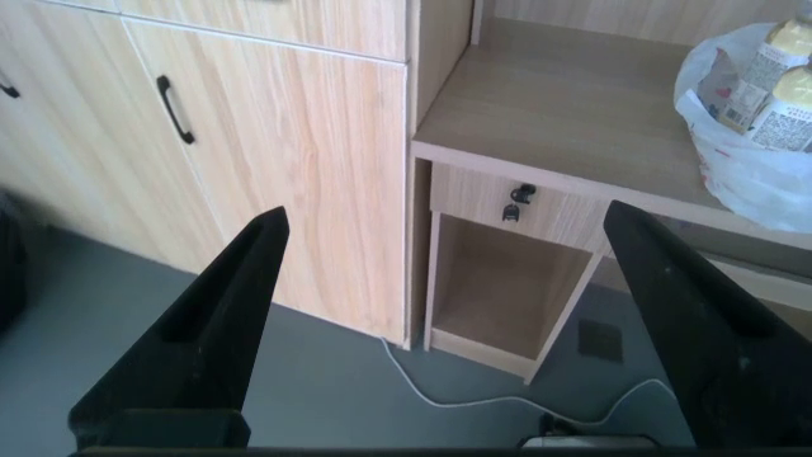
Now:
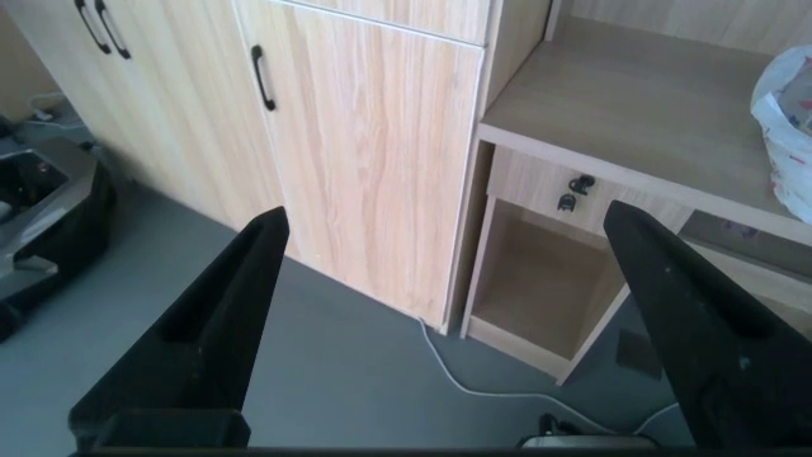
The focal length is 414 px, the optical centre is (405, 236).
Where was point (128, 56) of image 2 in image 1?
[17, 95]
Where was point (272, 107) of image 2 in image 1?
[190, 139]
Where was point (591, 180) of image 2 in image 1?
[532, 189]
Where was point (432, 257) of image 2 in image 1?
[383, 277]
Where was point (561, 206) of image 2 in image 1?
[506, 216]
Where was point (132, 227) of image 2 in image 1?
[55, 278]
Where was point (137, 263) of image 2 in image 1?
[64, 317]
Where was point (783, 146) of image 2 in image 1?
[708, 140]
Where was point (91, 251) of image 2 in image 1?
[6, 312]
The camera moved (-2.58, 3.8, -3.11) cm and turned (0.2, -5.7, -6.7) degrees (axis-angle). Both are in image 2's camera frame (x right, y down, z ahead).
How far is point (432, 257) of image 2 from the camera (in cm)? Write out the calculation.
Match in image 1: (383, 277)
Lens distortion: small
Corrected for the turn = (383, 277) rotated by (-0.2, 5.7, 6.7) degrees = (419, 278)
Parallax in y = 278 - 257 = 21 px
Pixels from centre = 278 - 236 = 42 px
Depth = (focal length * move down - pixels from centre * move ahead) / parallax = (414 * 3.8 - 42 * (-3.11)) / 21 = (1573.2 - (-130.62)) / 21 = 1703.82 / 21 = 81.1 cm
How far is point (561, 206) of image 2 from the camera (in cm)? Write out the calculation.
Match in image 1: (506, 216)
Lens distortion: small
Corrected for the turn = (506, 216) rotated by (-0.2, 5.7, 6.7) degrees = (552, 232)
Parallax in y = 232 - 206 = 26 px
Pixels from centre = 232 - 236 = -4 px
Depth = (focal length * move down - pixels from centre * move ahead) / parallax = (414 * 3.8 - (-4) * (-3.11)) / 26 = (1573.2 - 12.44) / 26 = 1560.76 / 26 = 60.0 cm
